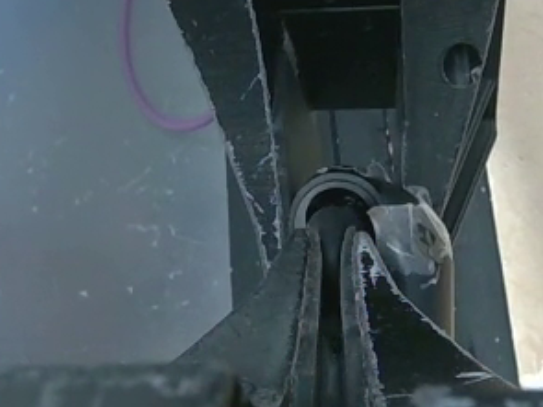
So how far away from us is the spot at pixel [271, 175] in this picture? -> roughly 16.7 cm
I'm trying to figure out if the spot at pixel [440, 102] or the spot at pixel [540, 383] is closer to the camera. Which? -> the spot at pixel [540, 383]
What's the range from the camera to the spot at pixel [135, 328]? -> roughly 44.0 cm
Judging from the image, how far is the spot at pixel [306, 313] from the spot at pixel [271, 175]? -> roughly 7.2 cm
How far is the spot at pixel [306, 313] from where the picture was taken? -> roughly 9.8 cm
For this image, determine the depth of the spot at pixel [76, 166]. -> roughly 48.1 cm
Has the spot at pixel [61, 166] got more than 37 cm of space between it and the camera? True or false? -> true
